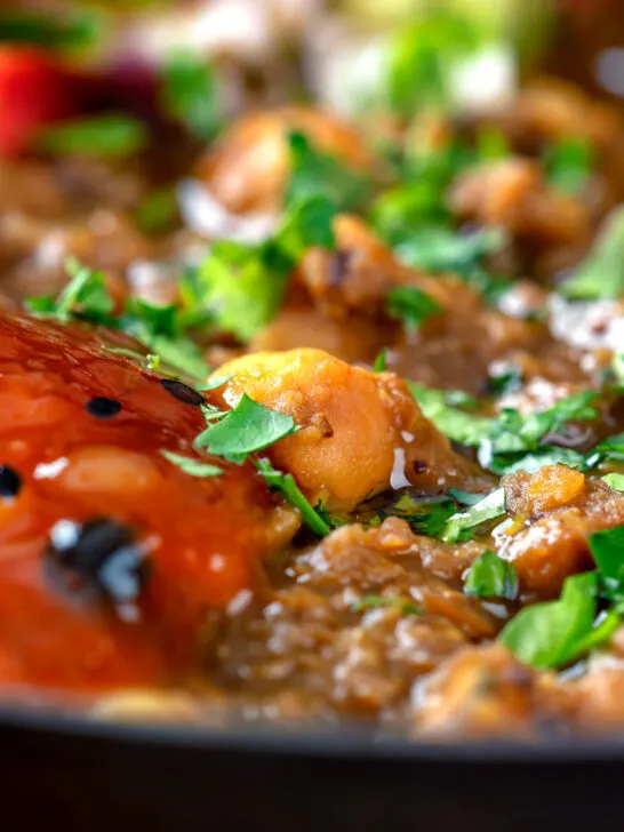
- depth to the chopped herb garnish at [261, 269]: 0.111 m
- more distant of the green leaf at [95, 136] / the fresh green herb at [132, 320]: the green leaf
